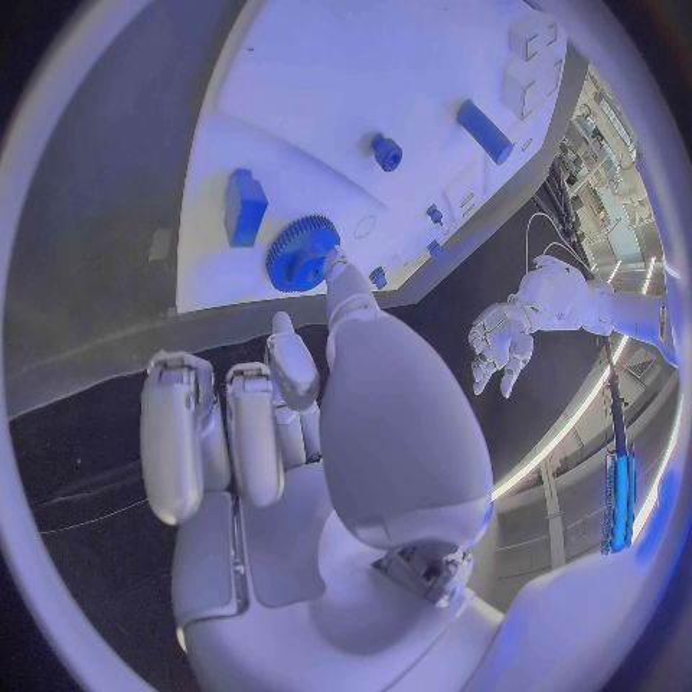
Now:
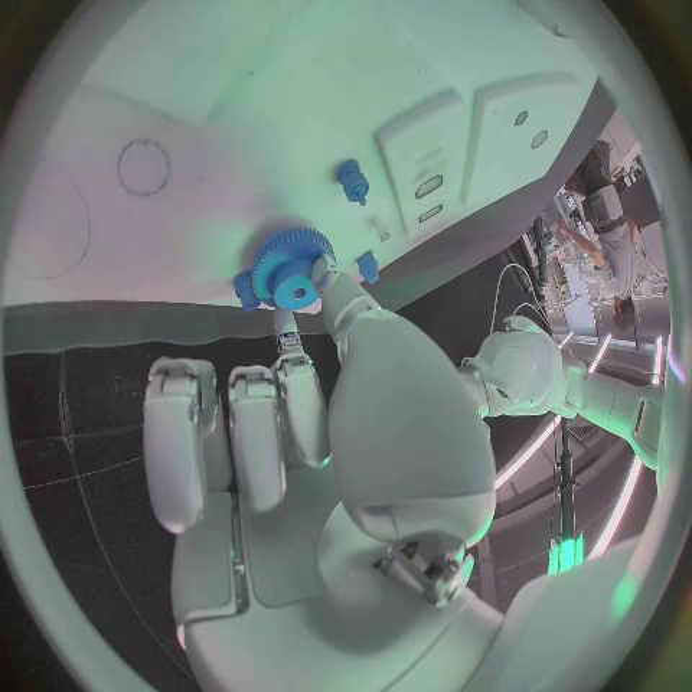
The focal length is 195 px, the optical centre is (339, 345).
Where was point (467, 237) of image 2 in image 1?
[495, 203]
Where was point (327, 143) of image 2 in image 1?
[426, 198]
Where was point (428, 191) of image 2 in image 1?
[467, 197]
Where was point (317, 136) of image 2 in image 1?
[423, 197]
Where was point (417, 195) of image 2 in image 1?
[461, 201]
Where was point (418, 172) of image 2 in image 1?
[461, 192]
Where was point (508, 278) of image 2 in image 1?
[537, 223]
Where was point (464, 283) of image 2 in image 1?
[502, 235]
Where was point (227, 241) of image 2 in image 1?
[376, 248]
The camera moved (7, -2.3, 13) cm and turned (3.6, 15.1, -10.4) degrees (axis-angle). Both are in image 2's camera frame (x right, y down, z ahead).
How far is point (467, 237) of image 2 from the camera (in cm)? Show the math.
Same point in image 1: (495, 203)
Lens distortion: too large to triangulate
Estimated depth ≈ 26.5 cm
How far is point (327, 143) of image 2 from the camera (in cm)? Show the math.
Same point in image 1: (426, 198)
Lens distortion: too large to triangulate
Estimated depth ≈ 7.6 cm
